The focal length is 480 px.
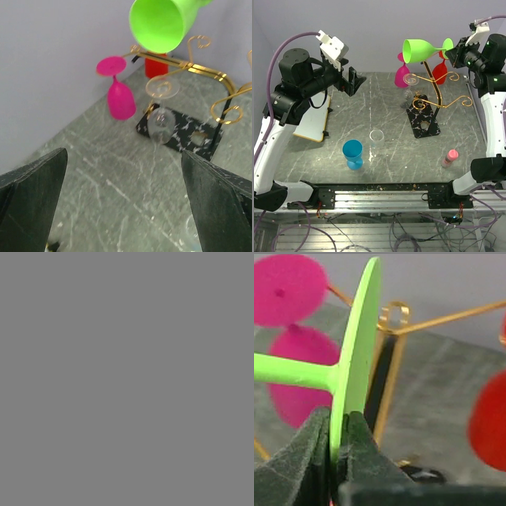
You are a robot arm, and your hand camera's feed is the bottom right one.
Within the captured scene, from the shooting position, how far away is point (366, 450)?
107 millimetres

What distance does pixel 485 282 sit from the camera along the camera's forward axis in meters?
0.561

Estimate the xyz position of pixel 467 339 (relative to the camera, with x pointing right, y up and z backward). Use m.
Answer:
(0.121, 0.056, -0.671)

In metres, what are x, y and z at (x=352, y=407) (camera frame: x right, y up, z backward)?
(-0.008, -0.008, -0.140)

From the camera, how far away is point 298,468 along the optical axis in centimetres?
9.5

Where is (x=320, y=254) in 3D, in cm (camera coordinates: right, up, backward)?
(-7.9, 16.6, -62.4)

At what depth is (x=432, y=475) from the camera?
563 mm

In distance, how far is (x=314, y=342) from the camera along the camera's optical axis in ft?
1.371

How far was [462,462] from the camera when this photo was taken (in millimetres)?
589

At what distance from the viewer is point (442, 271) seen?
570 millimetres

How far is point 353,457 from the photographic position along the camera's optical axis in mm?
101

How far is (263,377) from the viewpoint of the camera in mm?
144

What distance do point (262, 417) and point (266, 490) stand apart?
55.8cm
